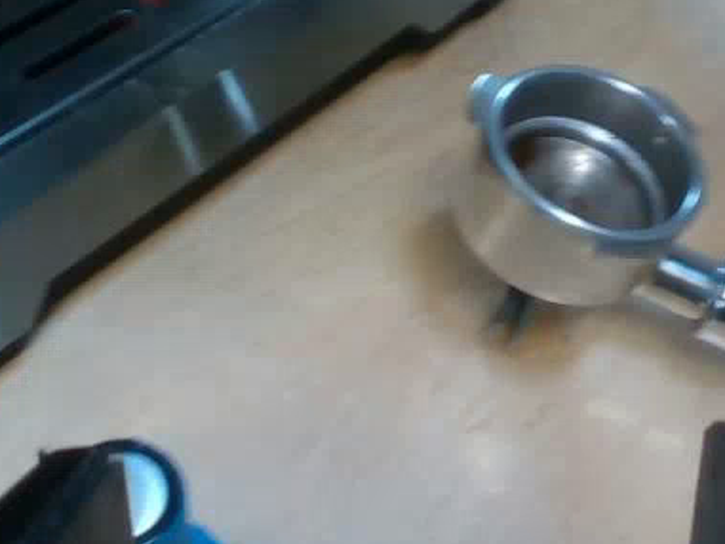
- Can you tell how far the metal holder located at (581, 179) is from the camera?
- 31.4 cm
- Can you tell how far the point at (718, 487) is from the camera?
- 11.1 cm
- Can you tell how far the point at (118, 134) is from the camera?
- 29.7 cm
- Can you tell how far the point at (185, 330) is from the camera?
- 32.3 cm
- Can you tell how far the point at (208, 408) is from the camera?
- 30.9 cm
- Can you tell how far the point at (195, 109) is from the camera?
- 31.3 cm
